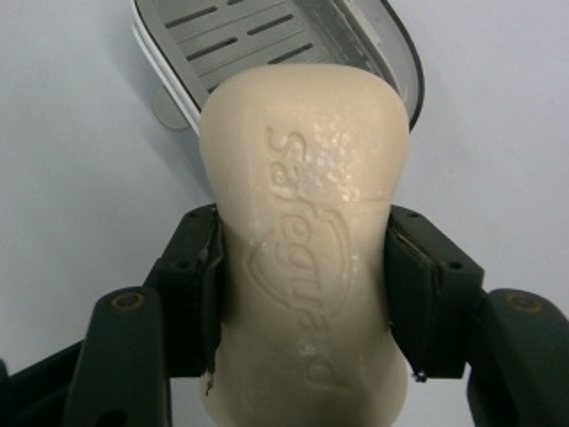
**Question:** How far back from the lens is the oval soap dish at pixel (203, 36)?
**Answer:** 154 mm.

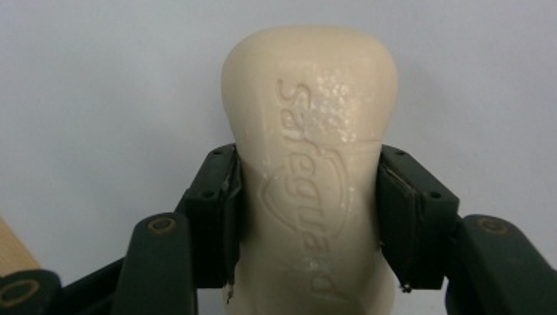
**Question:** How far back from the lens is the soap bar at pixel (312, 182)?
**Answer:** 79 mm.

